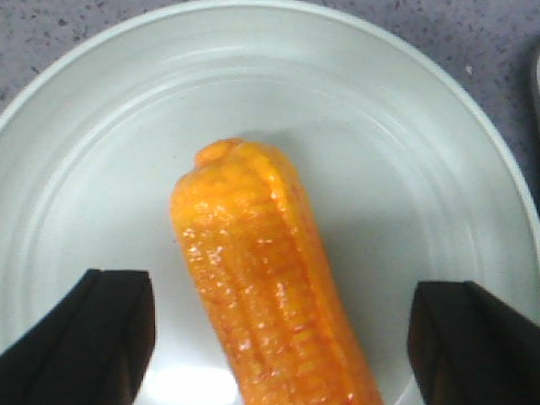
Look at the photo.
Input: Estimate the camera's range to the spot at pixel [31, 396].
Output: Maybe 75 mm.
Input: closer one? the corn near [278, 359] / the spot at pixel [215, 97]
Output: Closer: the corn near [278, 359]
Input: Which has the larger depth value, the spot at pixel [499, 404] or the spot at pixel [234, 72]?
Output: The spot at pixel [234, 72].
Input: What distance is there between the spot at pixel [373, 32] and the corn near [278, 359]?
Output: Close to 112 mm.
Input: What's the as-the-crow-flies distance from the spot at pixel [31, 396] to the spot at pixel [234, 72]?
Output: I get 146 mm.
